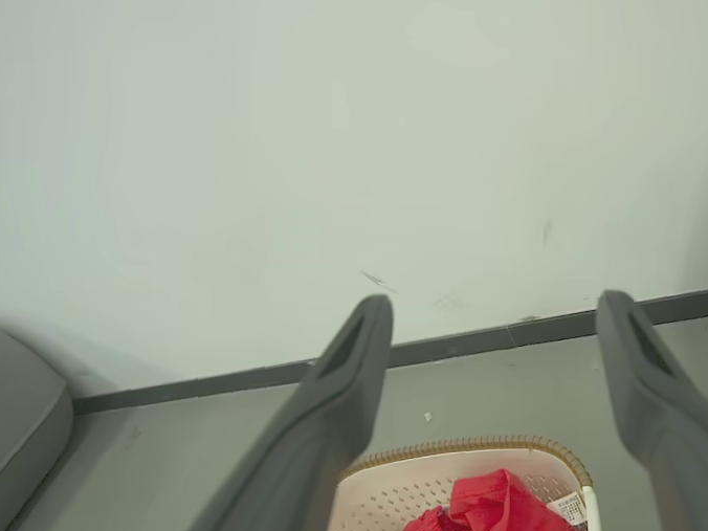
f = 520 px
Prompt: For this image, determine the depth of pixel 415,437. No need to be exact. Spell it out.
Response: seventy-one centimetres

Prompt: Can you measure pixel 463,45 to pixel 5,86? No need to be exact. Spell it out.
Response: fifty-eight centimetres

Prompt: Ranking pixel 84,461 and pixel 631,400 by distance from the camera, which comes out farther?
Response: pixel 84,461

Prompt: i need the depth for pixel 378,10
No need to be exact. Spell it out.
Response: fifty-two centimetres

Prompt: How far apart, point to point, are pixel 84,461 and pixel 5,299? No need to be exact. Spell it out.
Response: thirty-four centimetres

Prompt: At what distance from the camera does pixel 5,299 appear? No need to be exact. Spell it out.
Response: one hundred eight centimetres

